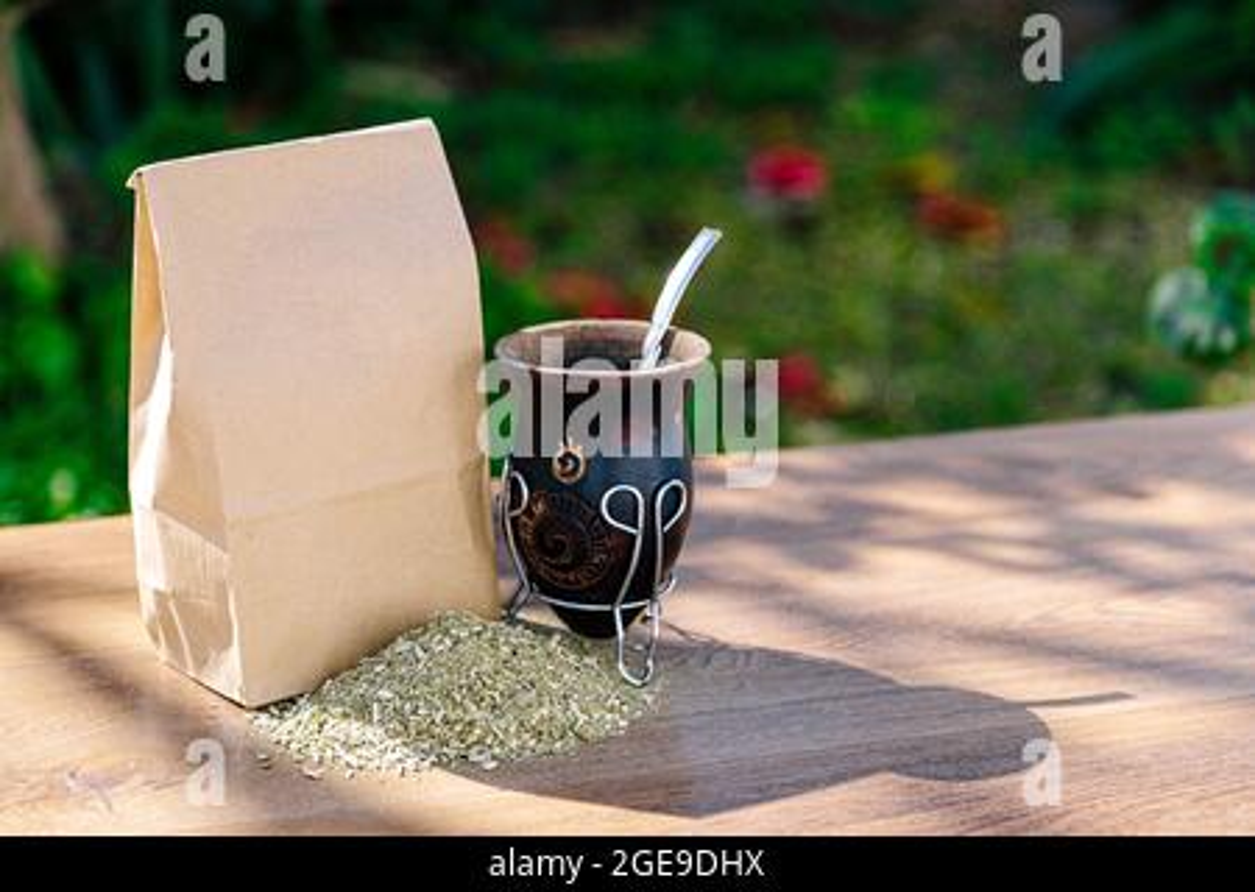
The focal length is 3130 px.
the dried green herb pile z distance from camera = 103.0 cm
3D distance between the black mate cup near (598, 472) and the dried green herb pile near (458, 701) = 9.0 cm
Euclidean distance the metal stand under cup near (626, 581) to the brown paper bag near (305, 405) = 12.7 cm
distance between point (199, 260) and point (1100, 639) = 34.9 cm
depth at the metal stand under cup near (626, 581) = 106.8 cm
